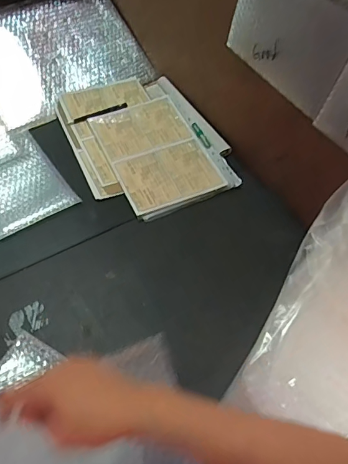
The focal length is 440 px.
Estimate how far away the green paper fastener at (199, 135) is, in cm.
99.3
